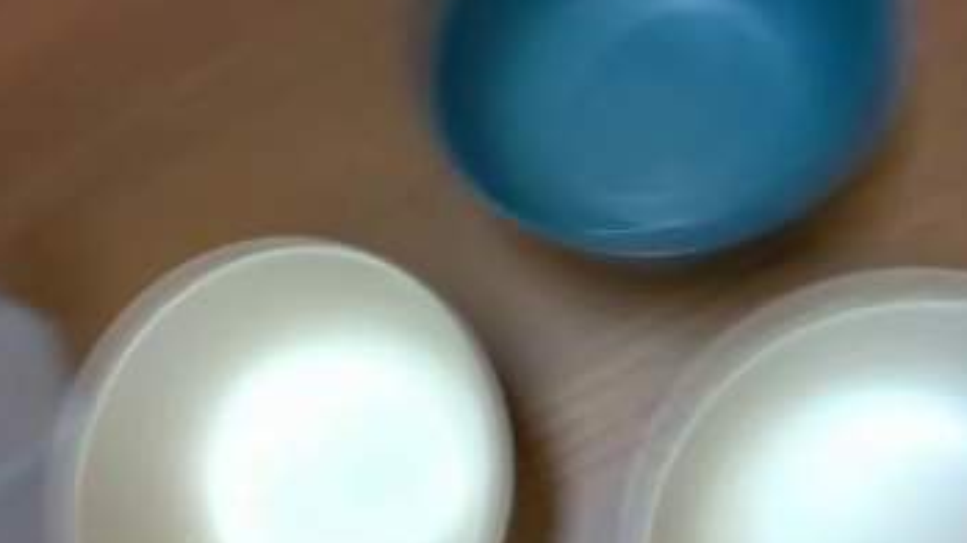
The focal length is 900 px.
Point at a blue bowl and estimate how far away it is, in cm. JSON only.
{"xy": [669, 62], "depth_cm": 37.1}
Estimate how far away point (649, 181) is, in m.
0.36
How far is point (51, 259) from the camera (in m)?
0.44
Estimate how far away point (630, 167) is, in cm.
36.6
